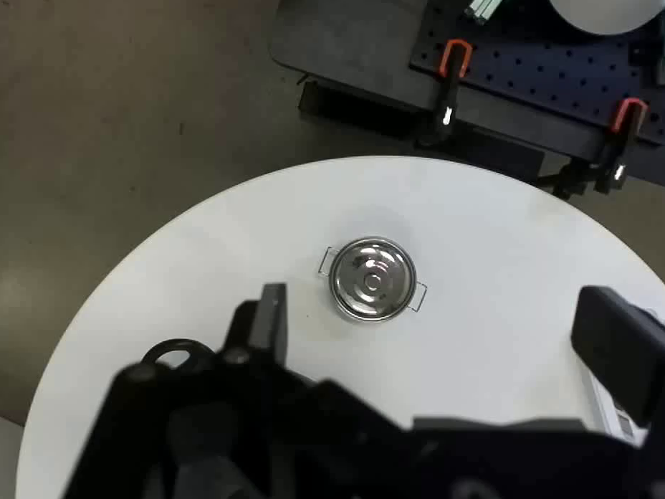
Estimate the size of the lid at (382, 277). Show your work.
Physical span ~ 9.8 cm
Edge pixels: (330, 284), (415, 273)
Span in pixels = sqrt((415 - 330)**2 + (284 - 273)**2) = 86 px
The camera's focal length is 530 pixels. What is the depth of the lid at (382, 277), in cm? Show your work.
Distance from the camera = focal length * physical span / span in pixels = 530 * 9.8 / 86 = 60.4 cm
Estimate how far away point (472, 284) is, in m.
0.642
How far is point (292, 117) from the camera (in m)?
1.403
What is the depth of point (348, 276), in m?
0.602
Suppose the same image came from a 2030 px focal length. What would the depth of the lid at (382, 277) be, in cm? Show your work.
Distance from the camera = focal length * physical span / span in pixels = 2030 * 9.8 / 86 = 231.3 cm
